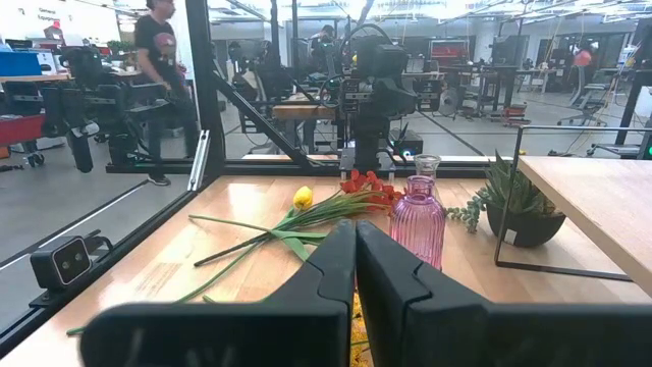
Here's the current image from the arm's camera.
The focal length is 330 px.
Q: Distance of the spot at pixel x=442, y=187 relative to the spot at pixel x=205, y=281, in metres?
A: About 0.497 metres
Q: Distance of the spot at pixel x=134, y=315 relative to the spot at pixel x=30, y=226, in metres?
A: About 3.026 metres
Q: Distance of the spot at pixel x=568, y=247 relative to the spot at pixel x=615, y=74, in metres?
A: About 4.872 metres
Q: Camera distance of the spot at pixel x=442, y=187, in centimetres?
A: About 69.2 centimetres
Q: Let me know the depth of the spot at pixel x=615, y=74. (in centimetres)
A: About 394.4 centimetres
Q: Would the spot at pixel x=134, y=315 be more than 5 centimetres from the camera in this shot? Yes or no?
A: No
